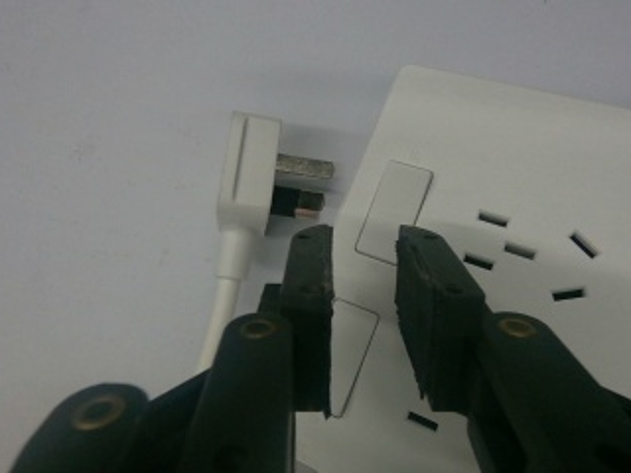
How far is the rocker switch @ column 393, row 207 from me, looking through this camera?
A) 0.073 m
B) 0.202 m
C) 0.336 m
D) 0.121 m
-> D
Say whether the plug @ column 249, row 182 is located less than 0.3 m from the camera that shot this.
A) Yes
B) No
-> A
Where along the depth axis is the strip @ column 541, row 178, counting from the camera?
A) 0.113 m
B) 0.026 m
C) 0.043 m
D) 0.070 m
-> A
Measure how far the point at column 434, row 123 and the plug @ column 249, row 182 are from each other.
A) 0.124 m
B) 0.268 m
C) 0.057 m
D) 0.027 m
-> C
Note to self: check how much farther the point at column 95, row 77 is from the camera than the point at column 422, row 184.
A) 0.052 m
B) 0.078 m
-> B
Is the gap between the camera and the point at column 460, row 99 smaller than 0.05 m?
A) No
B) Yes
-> A
